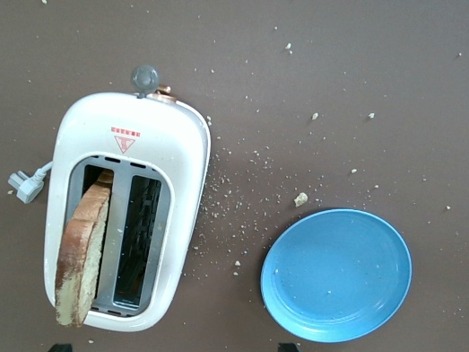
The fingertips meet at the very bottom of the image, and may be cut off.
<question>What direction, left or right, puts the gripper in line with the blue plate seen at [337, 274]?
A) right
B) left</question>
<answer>A</answer>
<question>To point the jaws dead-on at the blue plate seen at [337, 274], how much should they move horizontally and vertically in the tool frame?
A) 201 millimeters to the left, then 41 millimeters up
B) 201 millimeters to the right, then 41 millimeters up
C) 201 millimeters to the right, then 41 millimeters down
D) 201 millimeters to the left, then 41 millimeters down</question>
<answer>C</answer>
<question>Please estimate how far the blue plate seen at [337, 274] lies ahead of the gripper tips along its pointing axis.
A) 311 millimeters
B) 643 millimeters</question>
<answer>A</answer>
